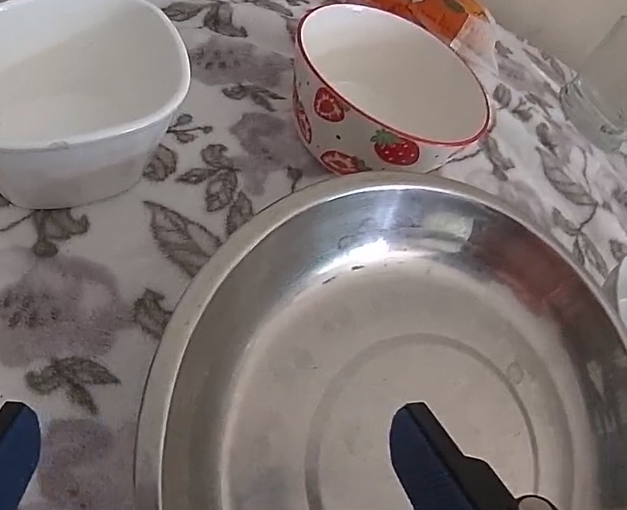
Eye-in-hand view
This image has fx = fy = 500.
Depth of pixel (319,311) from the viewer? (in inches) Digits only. 7.8
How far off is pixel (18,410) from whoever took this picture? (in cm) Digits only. 9.0
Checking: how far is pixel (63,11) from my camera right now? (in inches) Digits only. 8.1
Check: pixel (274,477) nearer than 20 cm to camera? yes
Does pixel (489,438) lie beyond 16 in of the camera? no
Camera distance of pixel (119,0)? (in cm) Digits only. 21.1
